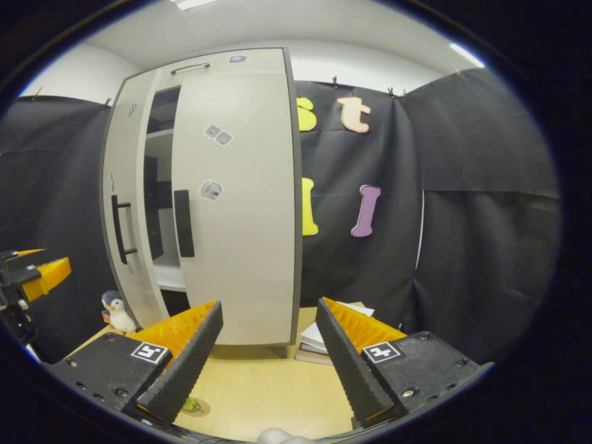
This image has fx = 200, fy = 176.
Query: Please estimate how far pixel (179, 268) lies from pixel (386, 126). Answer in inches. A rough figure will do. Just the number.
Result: 47
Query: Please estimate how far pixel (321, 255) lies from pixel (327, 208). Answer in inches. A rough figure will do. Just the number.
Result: 10
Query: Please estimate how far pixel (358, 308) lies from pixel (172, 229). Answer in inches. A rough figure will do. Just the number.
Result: 30
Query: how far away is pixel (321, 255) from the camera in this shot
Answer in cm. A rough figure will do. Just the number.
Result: 95
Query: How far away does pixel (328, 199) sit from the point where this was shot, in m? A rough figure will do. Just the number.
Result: 0.92
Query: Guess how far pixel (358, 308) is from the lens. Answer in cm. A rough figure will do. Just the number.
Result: 66
